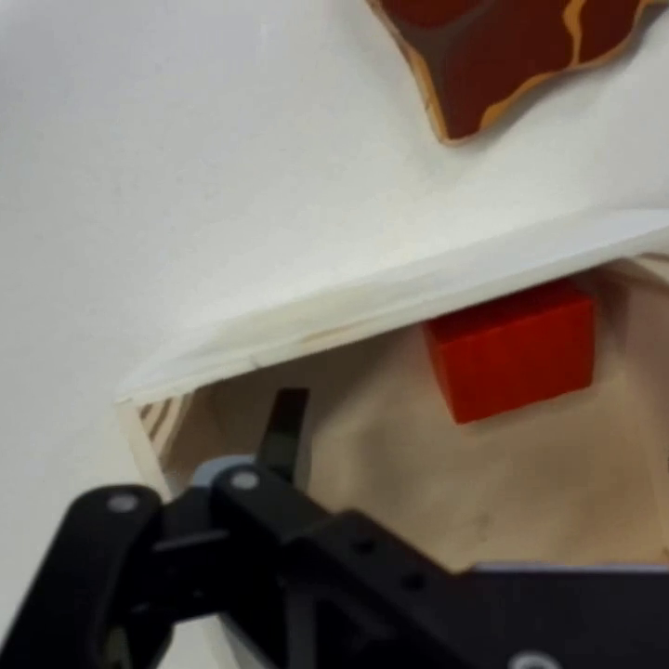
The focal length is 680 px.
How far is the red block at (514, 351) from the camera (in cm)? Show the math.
Real span: about 4.2 cm
Edge pixels: (437, 376), (595, 327)
Apparent span = sqrt((595 - 437)^2 + (376 - 327)^2) = 165 px
Distance from the camera = focal length * real span / apparent span = 680 * 4.2 / 165 = 17.3 cm
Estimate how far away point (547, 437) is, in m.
0.213
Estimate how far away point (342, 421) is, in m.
0.210
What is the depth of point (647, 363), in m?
0.194
